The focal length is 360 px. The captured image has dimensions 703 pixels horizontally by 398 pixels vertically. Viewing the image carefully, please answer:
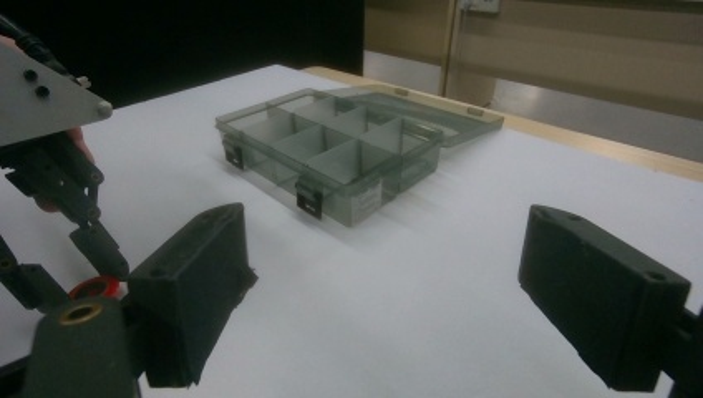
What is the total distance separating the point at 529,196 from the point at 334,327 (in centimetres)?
21.6

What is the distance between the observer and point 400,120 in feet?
1.17

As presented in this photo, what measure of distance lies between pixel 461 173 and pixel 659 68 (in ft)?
4.54

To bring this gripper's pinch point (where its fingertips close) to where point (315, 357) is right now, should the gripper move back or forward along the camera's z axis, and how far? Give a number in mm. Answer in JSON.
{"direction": "forward", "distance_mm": 86}

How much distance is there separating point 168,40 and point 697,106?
168.0 centimetres

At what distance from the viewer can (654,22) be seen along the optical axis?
119.5cm

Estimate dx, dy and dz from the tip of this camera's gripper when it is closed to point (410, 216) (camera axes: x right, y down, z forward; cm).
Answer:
(4.1, 0.5, 18.7)

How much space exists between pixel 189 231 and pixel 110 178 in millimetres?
337

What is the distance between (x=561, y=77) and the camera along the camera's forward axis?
1465 mm

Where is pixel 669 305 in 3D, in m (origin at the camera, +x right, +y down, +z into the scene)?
(0.055, 0.018, 0.061)

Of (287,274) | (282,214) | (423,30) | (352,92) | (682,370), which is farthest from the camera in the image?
(423,30)

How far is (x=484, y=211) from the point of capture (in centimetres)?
30.4

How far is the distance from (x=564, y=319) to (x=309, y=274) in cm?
18.6

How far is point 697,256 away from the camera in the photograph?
0.848 ft

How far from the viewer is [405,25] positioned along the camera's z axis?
1806mm

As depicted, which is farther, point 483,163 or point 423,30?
point 423,30

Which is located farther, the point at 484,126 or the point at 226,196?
the point at 484,126

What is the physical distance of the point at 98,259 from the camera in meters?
0.22

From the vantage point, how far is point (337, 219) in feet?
0.96

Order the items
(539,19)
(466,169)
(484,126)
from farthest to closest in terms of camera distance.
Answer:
(539,19) → (484,126) → (466,169)

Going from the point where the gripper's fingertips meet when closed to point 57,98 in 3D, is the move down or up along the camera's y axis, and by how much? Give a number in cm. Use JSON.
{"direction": "up", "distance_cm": 5.2}

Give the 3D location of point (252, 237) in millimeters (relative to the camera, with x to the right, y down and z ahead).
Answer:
(-75, 30, 279)

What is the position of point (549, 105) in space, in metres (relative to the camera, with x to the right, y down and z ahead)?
(1.141, -0.541, 2.046)

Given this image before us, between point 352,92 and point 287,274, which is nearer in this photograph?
point 287,274

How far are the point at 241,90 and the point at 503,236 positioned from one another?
0.45 m

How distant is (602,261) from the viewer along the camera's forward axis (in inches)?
2.72

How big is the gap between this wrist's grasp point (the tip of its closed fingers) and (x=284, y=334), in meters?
0.13
